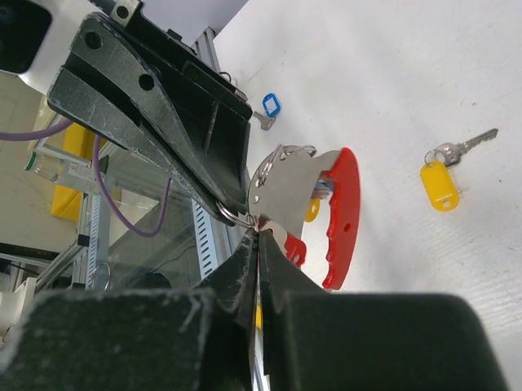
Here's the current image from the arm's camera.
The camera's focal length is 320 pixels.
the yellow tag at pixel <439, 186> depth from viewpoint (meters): 0.272
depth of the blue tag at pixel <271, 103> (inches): 18.3
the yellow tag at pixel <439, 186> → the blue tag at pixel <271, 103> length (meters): 0.270
